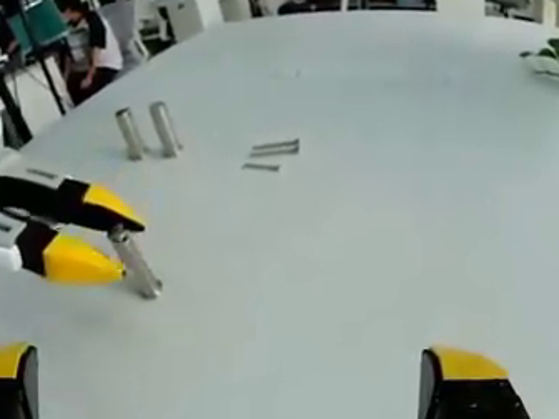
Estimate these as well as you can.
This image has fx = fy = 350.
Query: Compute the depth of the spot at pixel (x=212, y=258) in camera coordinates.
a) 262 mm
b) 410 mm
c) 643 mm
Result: a)
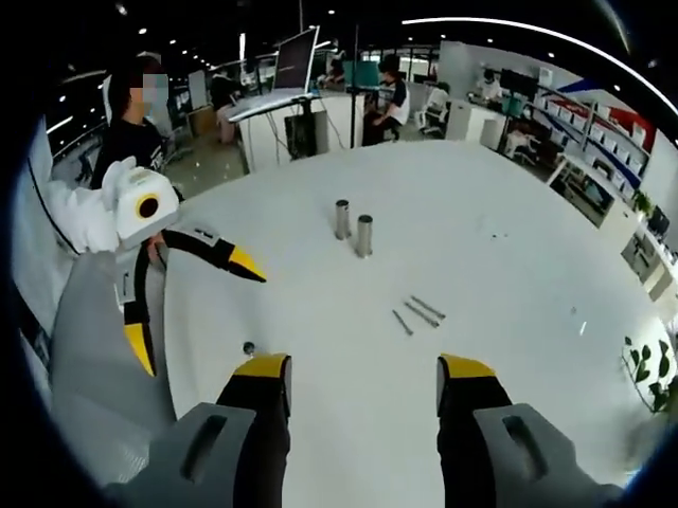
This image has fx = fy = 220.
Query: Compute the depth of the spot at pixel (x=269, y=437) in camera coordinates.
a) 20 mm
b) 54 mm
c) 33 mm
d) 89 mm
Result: b)
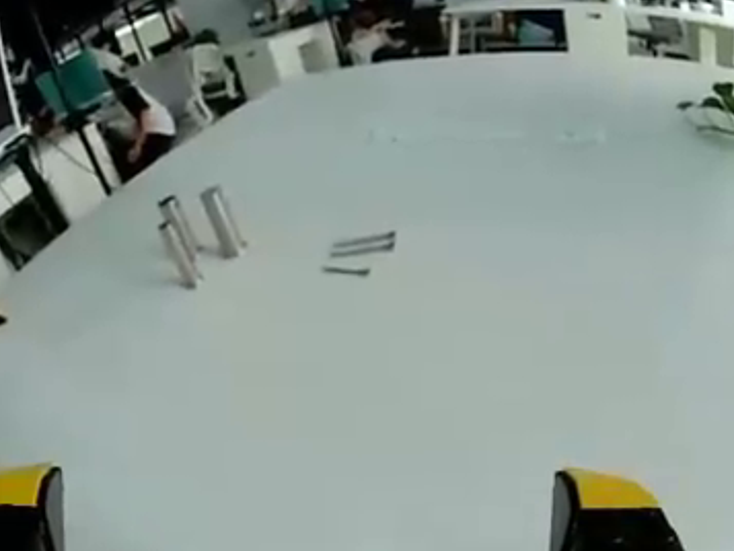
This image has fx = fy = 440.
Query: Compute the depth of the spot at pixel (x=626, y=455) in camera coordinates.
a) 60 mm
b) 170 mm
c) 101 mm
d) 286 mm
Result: b)
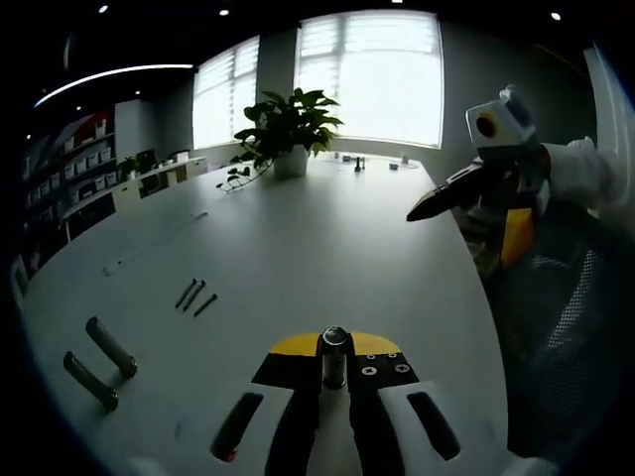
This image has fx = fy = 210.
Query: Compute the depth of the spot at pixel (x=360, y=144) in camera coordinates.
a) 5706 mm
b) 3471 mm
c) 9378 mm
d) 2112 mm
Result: d)
